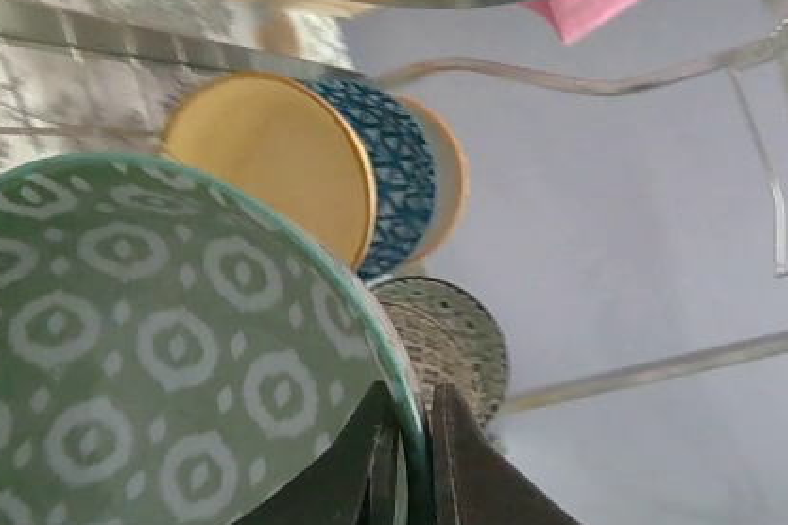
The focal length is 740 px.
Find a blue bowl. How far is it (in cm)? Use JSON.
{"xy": [397, 146], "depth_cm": 43.0}
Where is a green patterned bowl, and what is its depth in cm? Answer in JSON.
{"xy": [119, 350], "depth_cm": 17.3}
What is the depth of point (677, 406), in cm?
82.4
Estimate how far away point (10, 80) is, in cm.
34.4
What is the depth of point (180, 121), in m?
0.38
